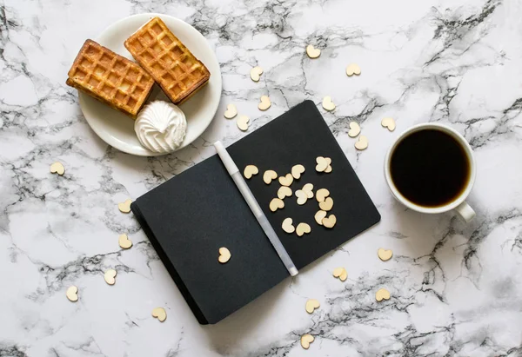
How far from the camera would you say the golden waffle at (110, 78) is (centimetres)? Just the number.
84.3

Depth reading at the belgian waffle at (167, 60) (centimetres)? Just the number.
84.8

What's the distance from my viewpoint to the coffee cup at (431, 170) (centimetres)? Just the number.
83.3

what is distance of the white ceramic mug at (457, 201) to the camera
Report lengths in centimetres. Just the number.
82.0

Camera-to-black notebook at (236, 228) range (centimetres)? Just the number.
85.3

how far away is the spot at (76, 275) from the coffee cup at (431, 170)
Report lengths in centimetres. Just the number.
36.9

Looking at this photo, what's the depth of the round ceramic plate at (191, 108) (centimetres)? Just the number.
86.3

Estimate the distance from the camera to the spot at (297, 119). Report lengths in centimetres. Just the number.
86.8

